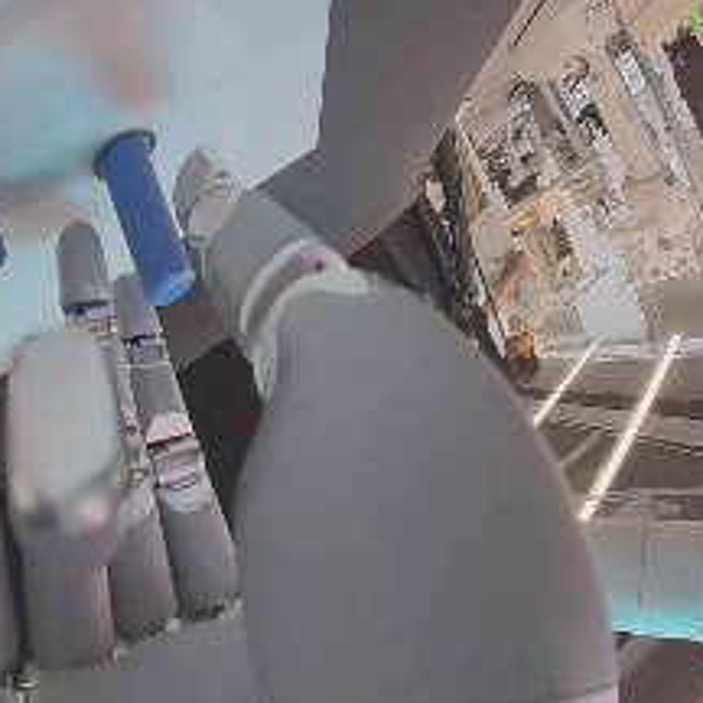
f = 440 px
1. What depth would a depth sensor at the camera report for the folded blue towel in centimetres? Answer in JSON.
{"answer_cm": null}
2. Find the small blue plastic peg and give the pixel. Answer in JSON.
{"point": [144, 213]}
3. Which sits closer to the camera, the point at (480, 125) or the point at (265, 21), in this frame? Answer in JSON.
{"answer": "point at (265, 21)"}
